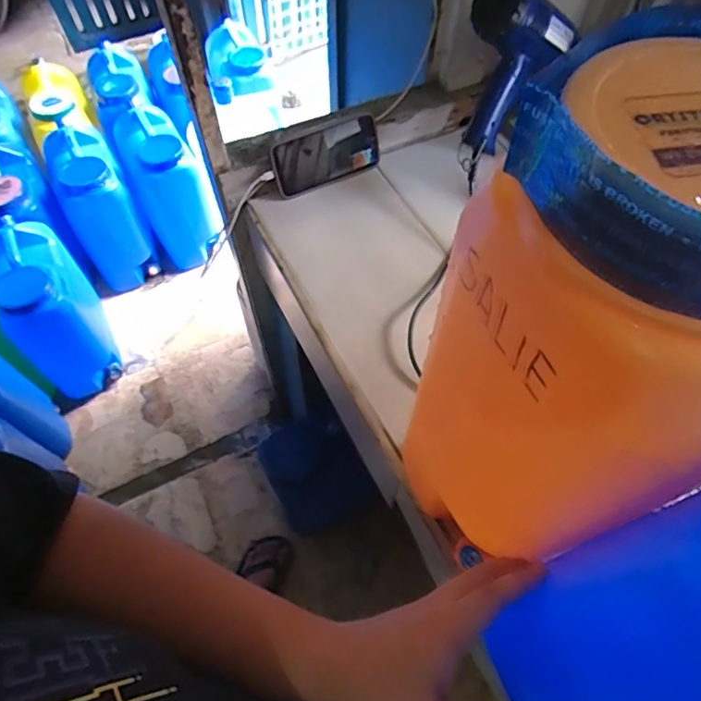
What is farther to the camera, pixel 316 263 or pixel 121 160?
pixel 121 160

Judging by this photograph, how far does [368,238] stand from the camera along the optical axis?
772mm

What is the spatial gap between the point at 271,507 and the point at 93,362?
1.958 ft

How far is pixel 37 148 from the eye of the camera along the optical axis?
5.054ft

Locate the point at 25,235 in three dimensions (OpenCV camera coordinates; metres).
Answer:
(-0.790, -0.279, 1.289)

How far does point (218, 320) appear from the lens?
170.0cm

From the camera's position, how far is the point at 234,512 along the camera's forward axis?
1.340 m

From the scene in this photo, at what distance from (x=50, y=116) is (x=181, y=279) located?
1.862 ft

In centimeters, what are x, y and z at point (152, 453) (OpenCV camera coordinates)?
(-53.2, 27.7, 141.5)

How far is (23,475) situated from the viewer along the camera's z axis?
30.5cm

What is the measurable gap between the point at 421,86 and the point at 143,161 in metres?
0.906

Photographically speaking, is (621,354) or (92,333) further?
(92,333)

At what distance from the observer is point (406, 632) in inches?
12.83

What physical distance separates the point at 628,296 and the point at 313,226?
0.640 meters

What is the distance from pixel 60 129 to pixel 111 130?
133mm

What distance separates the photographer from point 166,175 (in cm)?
143.6

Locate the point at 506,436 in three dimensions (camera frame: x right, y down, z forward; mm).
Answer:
(90, 50, 300)

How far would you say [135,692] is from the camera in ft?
0.727

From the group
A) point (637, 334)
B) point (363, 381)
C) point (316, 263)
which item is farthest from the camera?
point (316, 263)

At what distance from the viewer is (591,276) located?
0.180 metres

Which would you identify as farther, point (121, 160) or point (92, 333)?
point (121, 160)

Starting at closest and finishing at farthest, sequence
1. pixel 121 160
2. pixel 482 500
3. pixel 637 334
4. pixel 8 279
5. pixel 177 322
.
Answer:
pixel 637 334, pixel 482 500, pixel 8 279, pixel 121 160, pixel 177 322

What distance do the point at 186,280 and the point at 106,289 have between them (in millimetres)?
241
